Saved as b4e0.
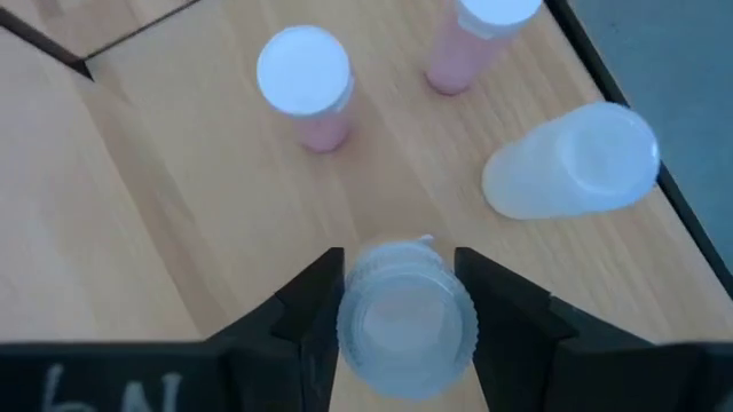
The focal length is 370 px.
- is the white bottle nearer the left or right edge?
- right
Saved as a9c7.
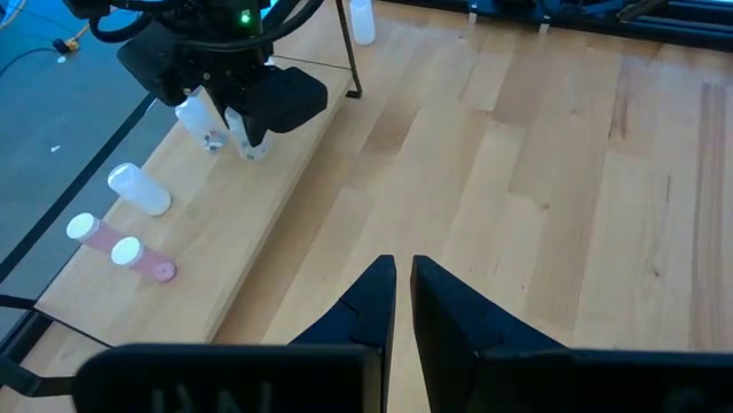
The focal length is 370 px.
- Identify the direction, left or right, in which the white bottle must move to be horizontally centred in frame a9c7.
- right
